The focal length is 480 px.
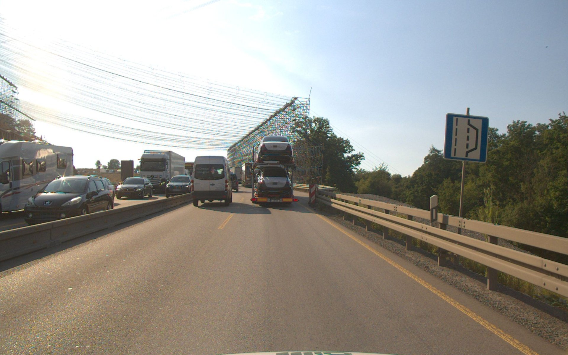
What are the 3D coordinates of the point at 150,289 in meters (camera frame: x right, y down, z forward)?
(-1.92, 1.53, 6.65)

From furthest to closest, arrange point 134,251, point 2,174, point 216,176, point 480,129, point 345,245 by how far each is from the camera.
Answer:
point 216,176 → point 2,174 → point 345,245 → point 134,251 → point 480,129

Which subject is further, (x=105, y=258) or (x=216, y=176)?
(x=216, y=176)

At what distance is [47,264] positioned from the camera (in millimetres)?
8581

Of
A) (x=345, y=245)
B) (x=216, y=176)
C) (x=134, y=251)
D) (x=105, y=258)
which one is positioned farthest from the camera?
(x=216, y=176)

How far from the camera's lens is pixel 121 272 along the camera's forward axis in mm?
7735

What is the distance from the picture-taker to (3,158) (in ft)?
53.9

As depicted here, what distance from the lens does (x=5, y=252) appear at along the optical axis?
8629 mm

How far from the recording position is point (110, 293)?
6.45 metres

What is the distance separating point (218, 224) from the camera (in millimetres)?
16062

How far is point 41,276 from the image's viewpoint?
25.0ft

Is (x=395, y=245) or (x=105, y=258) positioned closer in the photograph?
(x=105, y=258)

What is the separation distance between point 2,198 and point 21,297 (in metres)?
11.8

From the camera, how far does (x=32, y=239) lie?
9616mm

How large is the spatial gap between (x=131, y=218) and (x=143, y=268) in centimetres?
921

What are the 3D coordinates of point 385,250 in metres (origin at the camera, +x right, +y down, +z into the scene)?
(2.11, 1.57, 10.36)

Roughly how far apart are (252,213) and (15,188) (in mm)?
9213

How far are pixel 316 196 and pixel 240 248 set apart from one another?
720 inches

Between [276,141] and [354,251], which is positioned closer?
[354,251]

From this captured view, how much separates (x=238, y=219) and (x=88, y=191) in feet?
17.2

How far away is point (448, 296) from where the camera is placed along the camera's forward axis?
6.33 metres

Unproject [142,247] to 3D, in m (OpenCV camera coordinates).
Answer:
(-3.28, 1.56, 10.74)

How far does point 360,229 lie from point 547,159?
7390 cm
